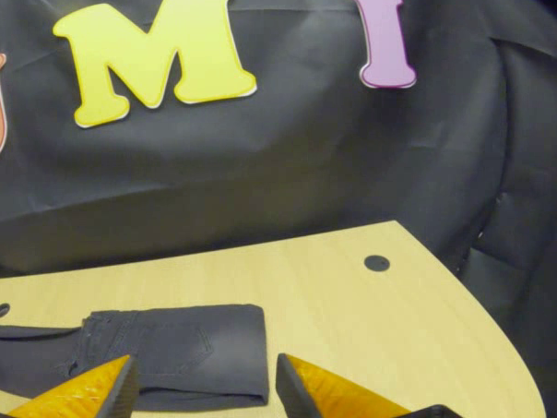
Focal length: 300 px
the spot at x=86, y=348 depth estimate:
0.34 meters.
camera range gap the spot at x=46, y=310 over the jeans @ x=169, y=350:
0.09 meters.
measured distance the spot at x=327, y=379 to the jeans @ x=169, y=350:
0.33 meters.
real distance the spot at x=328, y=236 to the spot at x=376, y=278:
0.18 meters.
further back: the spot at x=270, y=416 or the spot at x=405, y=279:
The spot at x=405, y=279.
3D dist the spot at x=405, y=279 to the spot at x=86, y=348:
0.59 meters.
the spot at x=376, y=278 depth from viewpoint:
0.54 meters.
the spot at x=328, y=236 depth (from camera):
0.68 meters.
